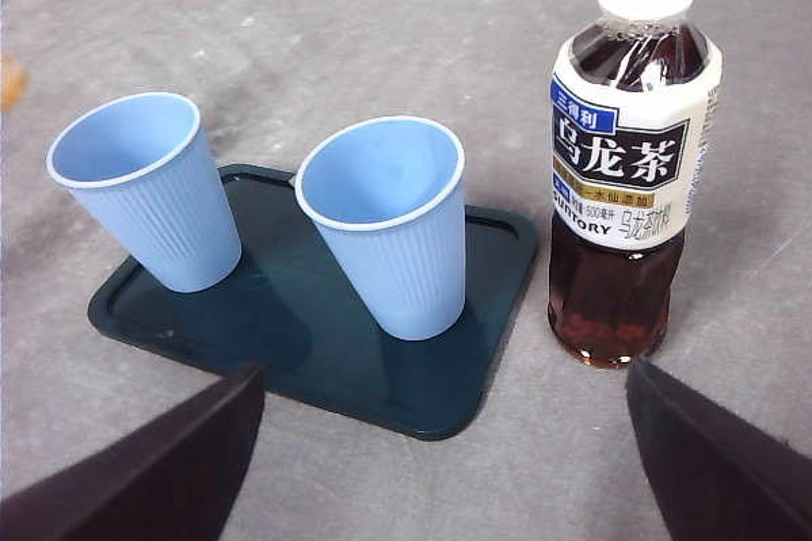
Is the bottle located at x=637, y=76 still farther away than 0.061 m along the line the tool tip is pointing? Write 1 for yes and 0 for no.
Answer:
1
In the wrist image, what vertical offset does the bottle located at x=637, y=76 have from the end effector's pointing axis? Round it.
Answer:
0.05 m up
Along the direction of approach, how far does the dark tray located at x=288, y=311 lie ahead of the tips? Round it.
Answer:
0.23 m
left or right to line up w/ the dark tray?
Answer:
left
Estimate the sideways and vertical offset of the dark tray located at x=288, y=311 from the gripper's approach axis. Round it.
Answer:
0.10 m left and 0.11 m down
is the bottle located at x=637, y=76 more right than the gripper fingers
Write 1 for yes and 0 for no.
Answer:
1
